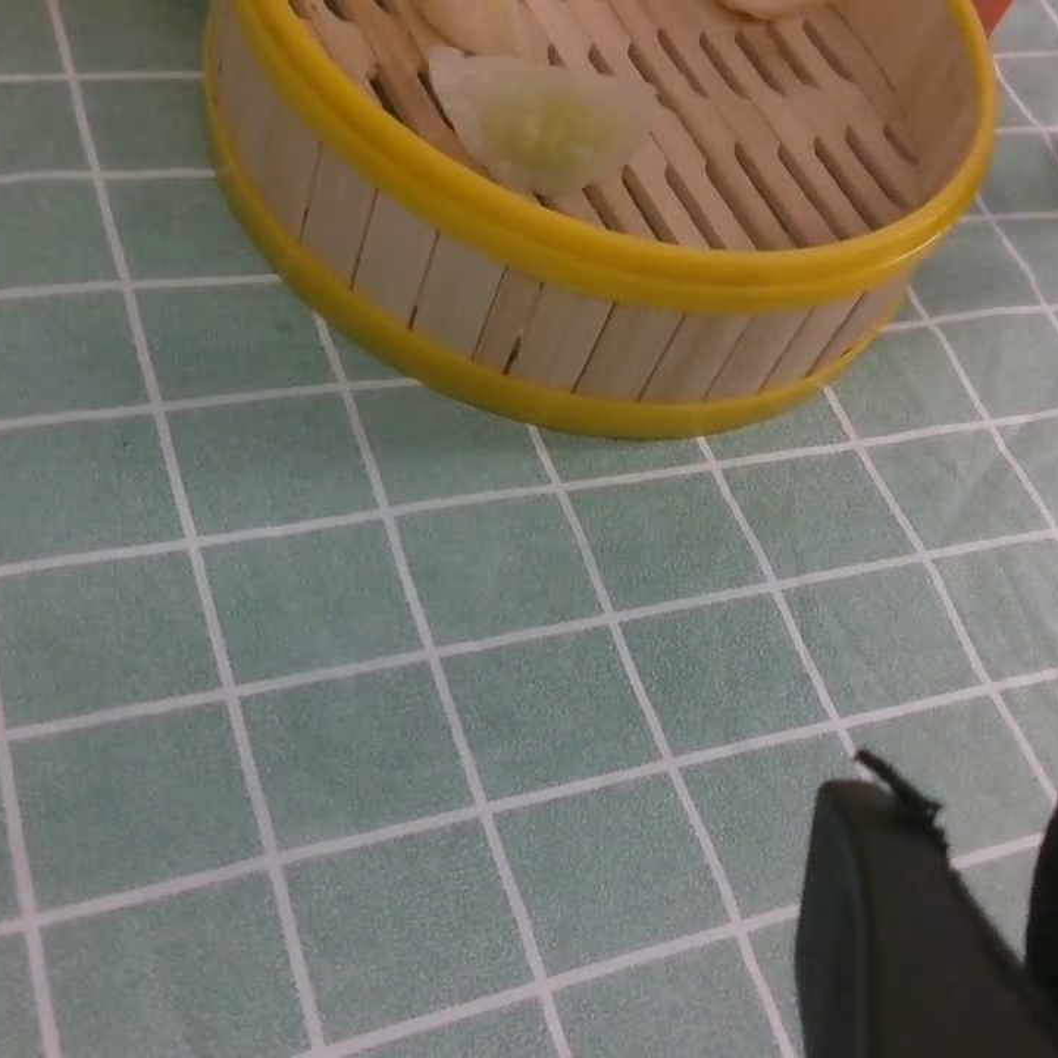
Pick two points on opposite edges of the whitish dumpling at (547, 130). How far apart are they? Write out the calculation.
Actual size: about 5.6 cm
Edges: (443, 111), (640, 147)
Apparent size = sqrt((640 - 443)^2 + (147 - 111)^2) = 200 px
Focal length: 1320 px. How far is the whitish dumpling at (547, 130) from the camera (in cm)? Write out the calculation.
Depth = focal length * actual size / apparent size = 1320 * 5.6 / 200 = 37.0 cm
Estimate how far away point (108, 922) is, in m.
0.26
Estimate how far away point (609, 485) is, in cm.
35.1
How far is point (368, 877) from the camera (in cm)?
27.8
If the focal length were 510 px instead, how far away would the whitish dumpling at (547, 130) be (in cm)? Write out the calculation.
Depth = focal length * actual size / apparent size = 510 * 5.6 / 200 = 14.3 cm
